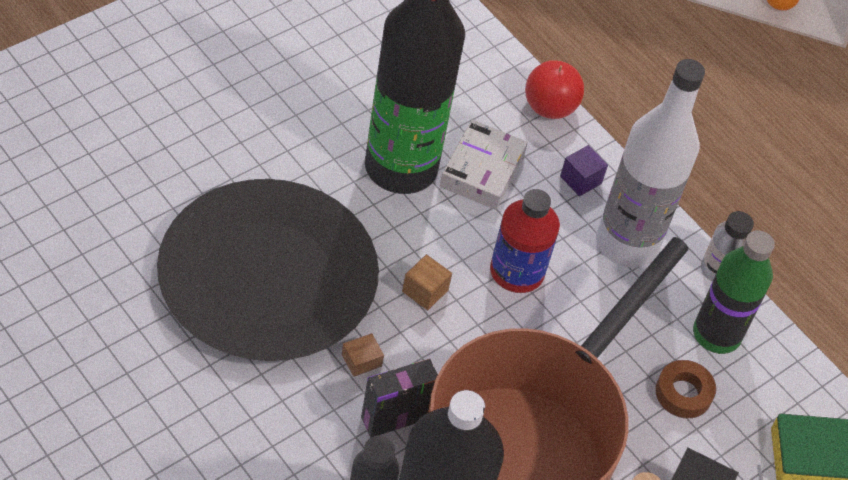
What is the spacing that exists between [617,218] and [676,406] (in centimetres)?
22.3

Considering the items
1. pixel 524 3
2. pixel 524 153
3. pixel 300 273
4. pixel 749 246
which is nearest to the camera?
pixel 749 246

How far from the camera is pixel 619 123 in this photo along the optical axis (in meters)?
2.91

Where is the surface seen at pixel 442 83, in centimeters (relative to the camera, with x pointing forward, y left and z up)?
(184.7, -2.0, 16.9)

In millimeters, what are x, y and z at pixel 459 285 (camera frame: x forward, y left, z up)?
(1930, -40, -51)

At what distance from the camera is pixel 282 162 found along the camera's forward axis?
78.82 inches

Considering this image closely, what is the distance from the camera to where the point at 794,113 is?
2.97 m

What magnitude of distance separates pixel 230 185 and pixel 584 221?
1.356 ft

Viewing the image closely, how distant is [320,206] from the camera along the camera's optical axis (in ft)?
6.41

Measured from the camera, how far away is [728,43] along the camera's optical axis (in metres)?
3.05

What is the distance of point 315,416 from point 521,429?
220 mm

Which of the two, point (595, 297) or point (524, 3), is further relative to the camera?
point (524, 3)

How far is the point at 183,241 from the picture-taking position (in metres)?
1.90

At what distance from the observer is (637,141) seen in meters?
1.83

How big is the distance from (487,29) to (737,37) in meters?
1.02

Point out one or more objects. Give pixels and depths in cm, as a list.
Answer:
- box (398,397): 175.2 cm

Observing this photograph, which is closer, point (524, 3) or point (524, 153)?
point (524, 153)

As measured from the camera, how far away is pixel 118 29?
2.09 m
